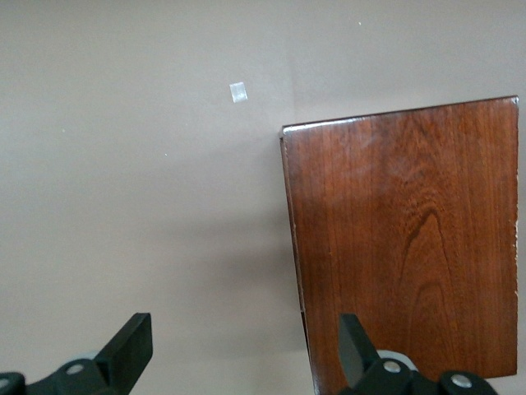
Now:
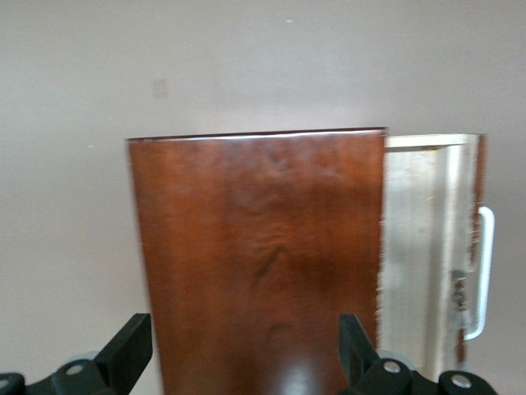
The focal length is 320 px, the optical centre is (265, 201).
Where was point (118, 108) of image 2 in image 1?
[196, 113]
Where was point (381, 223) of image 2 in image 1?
[517, 177]
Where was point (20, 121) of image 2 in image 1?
[88, 136]
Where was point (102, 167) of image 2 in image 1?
[179, 174]
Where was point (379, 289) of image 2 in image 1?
[517, 235]
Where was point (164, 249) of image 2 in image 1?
[319, 228]
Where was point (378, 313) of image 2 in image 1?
[515, 258]
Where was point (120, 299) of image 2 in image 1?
[200, 307]
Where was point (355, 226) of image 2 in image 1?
[494, 183]
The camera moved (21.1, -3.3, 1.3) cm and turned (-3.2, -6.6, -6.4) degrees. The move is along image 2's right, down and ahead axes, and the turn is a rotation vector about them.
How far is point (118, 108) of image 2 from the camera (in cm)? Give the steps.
In image 1: (196, 113)
Lens distortion: small
Corrected for the turn = (196, 113) rotated by (3.2, 6.6, 6.4) degrees = (244, 90)
Disparity in x = 244 - 118 = 126 px
Pixels from centre = 244 - 265 = -21 px
Depth = (focal length × move right - pixels from centre × move ahead) / disparity = (320 × 21.1 - (-21) × 1.3) / 126 = (6752 - (-27.3)) / 126 = 6779.3 / 126 = 53.8 cm
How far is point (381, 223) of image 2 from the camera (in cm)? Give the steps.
In image 1: (517, 177)
Lens distortion: small
Corrected for the turn = (517, 177) rotated by (3.2, 6.6, 6.4) degrees = (586, 189)
Disparity in x = 586 - 381 = 205 px
Pixels from centre = 586 - 265 = 321 px
Depth = (focal length × move right - pixels from centre × move ahead) / disparity = (320 × 21.1 - 321 × 1.3) / 205 = (6752 - 417.3) / 205 = 6334.7 / 205 = 30.9 cm
